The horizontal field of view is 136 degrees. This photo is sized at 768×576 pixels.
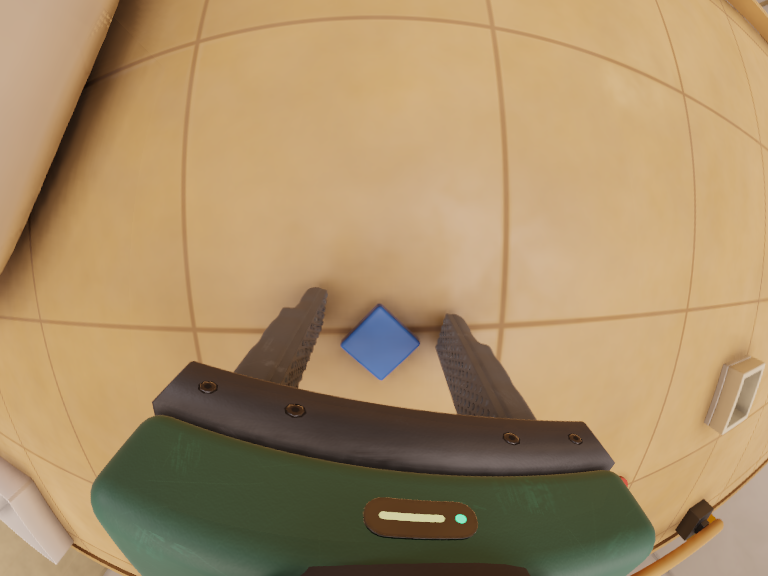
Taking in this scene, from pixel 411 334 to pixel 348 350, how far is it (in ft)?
0.12

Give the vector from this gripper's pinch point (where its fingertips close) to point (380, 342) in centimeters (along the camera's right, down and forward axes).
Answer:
(-0.2, 1.2, -0.2)

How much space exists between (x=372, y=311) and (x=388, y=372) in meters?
0.04

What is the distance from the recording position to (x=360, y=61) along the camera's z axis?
161 millimetres

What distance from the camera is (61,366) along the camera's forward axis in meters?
0.19

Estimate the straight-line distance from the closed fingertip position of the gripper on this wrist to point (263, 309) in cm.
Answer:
7.3

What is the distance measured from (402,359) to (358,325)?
0.03m

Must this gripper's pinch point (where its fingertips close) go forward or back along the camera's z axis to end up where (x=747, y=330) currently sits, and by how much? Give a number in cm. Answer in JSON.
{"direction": "forward", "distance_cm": 3.0}

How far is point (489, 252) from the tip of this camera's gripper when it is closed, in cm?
7.5

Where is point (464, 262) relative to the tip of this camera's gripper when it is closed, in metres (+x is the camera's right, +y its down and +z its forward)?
(0.048, -0.034, 0.002)

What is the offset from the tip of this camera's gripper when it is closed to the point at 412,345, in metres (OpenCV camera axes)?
(0.017, 0.014, 0.000)

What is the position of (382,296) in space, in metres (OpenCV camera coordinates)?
(-0.001, 0.005, 0.188)

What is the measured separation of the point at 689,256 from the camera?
0.19 m

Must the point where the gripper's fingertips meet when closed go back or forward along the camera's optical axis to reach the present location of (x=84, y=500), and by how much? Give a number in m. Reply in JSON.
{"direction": "forward", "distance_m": 0.041}

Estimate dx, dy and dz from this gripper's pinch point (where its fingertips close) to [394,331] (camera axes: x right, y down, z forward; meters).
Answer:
(0.006, 0.006, -0.002)

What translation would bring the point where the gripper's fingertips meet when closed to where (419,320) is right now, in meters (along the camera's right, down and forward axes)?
(0.022, 0.001, 0.007)

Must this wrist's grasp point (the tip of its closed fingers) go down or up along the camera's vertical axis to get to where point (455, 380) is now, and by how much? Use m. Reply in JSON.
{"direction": "down", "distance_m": 0.023}

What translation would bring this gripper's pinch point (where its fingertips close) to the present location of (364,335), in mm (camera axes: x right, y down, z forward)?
(-11, 8, -3)

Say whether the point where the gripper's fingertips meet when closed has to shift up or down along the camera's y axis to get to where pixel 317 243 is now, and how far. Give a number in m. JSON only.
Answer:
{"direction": "up", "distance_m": 0.044}

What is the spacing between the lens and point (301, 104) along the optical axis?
0.17 m
